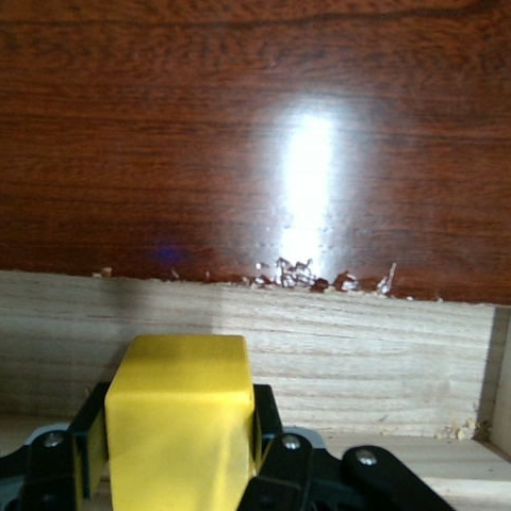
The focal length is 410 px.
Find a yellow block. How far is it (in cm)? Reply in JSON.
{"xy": [178, 426], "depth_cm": 13.3}
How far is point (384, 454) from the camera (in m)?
0.108
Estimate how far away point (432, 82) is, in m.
0.130
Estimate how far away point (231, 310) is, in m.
0.218
